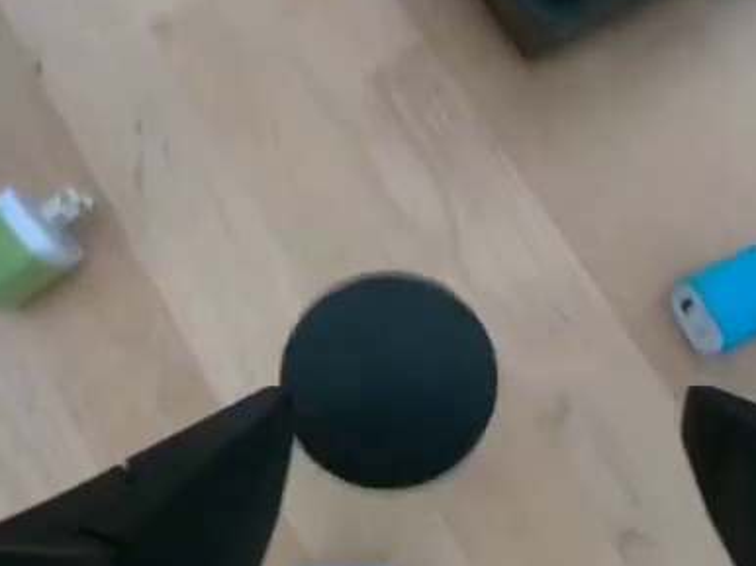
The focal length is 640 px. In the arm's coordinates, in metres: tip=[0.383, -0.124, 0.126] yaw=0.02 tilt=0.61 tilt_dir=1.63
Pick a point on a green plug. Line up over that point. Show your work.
Green plug: pixel (8, 251)
Going straight down, the gripper lands at: (479, 420)
Error right in the image ≈ -0.150 m
Error up in the image ≈ 0.058 m
Image right, in the arm's axes = (cos(yaw), sin(yaw)) = (cos(0.02), sin(0.02)) = (1.000, 0.020)
Image up, in the arm's axes = (-sin(yaw), cos(yaw)) = (-0.020, 1.000)
Move = error right × image right + error up × image up = -0.150 × (1.000, 0.020) + 0.058 × (-0.020, 1.000) = (-0.151, 0.055) m
Goal = tip + move = (0.383, -0.124) + (-0.151, 0.055) = (0.232, -0.069) m
Length of the move = √((-0.151)² + 0.055²) = 0.161 m
Lined up to begin with (within 0.02 m)? 0.161 ≥ 0.02, so no
